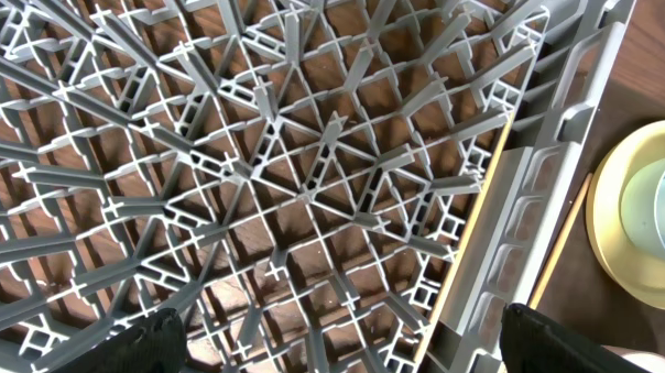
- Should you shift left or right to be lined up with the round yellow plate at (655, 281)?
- right
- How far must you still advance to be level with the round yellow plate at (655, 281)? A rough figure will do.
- approximately 0.21 metres
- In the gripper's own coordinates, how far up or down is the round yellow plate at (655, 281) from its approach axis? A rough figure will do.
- down: 0.16 metres
